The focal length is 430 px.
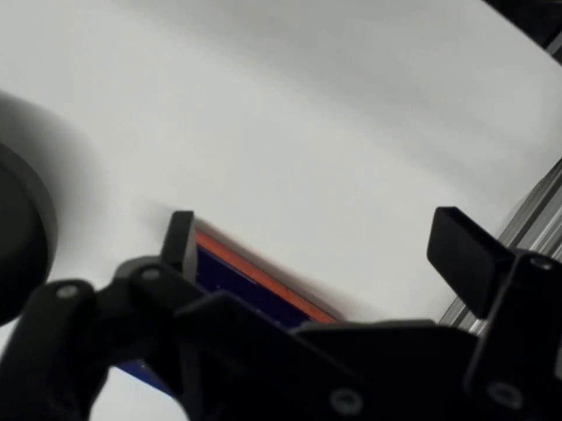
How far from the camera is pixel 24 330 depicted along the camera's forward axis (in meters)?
0.087

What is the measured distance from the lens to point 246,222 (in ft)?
1.352

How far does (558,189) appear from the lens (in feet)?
1.467

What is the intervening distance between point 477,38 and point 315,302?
0.291 metres

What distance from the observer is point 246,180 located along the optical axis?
0.404 metres

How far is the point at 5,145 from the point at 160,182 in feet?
0.460

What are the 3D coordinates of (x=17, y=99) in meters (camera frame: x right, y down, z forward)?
(-0.228, -0.097, 0.359)

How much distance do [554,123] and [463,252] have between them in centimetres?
36.7

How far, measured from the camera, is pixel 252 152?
399 mm

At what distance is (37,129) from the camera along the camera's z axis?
0.370m

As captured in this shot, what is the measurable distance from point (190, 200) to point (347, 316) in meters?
0.201

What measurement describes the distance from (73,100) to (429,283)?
1.249 feet

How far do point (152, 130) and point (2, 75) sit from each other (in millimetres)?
131

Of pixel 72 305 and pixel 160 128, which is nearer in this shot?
pixel 72 305

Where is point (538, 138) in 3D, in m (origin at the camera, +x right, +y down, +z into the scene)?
(0.248, -0.069, 0.433)

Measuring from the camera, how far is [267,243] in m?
0.420

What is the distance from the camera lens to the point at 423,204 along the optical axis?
0.428m

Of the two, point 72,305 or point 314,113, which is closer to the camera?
point 72,305

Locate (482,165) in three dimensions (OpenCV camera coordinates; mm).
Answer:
(194, -44, 429)

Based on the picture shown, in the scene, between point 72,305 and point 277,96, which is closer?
point 72,305

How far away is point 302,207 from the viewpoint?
41.5 cm
